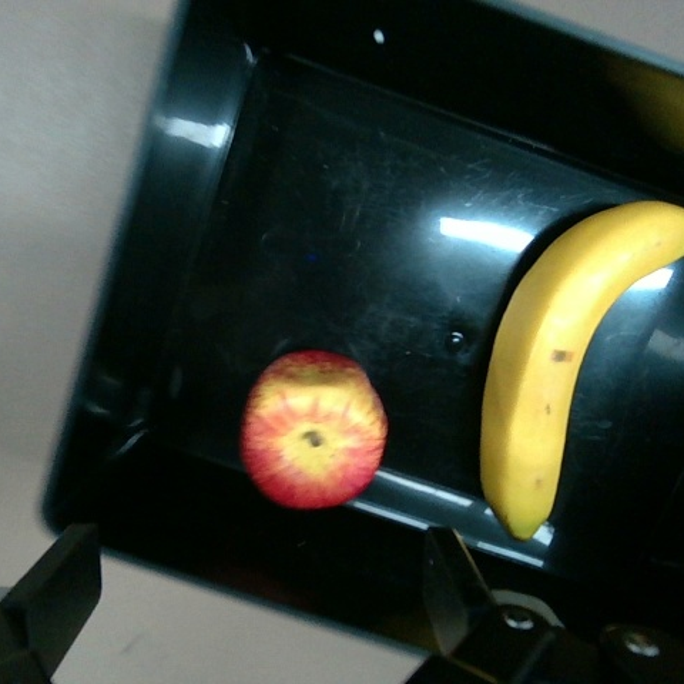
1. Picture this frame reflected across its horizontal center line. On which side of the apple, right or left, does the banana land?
right
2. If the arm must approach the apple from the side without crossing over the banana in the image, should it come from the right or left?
left
